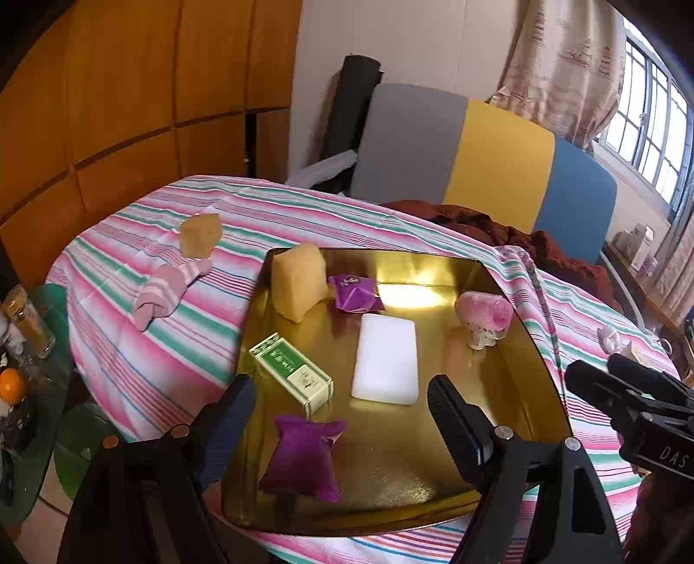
camera depth of the pink hair clip at 484,313 (mm) = 243
the pink striped sock at 167,289 depth (from camera) (mm) = 259
depth at the green box at 292,373 (mm) = 201
the yellow sponge at 298,281 ↔ the pink hair clip at 484,313 distance (mm) = 192
the spot at pixel 335,253 range from camera (mm) = 308
the spot at pixel 461,201 vs the gold tray at 512,378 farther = spot at pixel 461,201
the gold tray at 512,378 → the green box at 292,373 length (mm) = 232
camera-to-spot at pixel 289,115 distance (mm) = 1163
